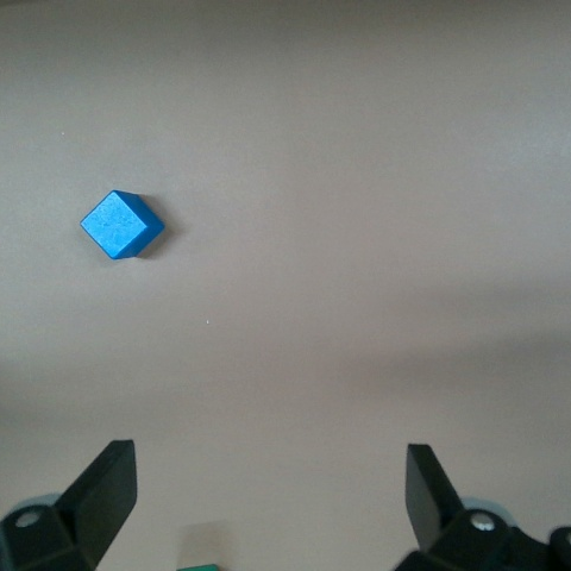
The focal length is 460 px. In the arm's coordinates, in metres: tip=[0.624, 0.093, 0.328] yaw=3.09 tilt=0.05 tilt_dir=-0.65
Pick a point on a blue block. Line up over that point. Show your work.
Blue block: pixel (121, 224)
Spot straight below the gripper: (306, 316)
Error right in the image ~ -0.172 m
Error up in the image ~ 0.098 m
Image right, in the arm's axes = (cos(yaw), sin(yaw)) = (cos(3.09), sin(3.09)) = (-0.999, 0.052)
Image up, in the arm's axes = (-sin(yaw), cos(yaw)) = (-0.052, -0.999)
Move = error right * image right + error up * image up = -0.172 * (-0.999, 0.052) + 0.098 * (-0.052, -0.999) = (0.167, -0.107) m
Goal = tip + move = (0.624, 0.093) + (0.167, -0.107) = (0.791, -0.014) m
Distance to move = sqrt(0.167**2 + (-0.107)**2) = 0.198 m
Lined up already (within 0.02 m)? 0.198 >= 0.02, so no
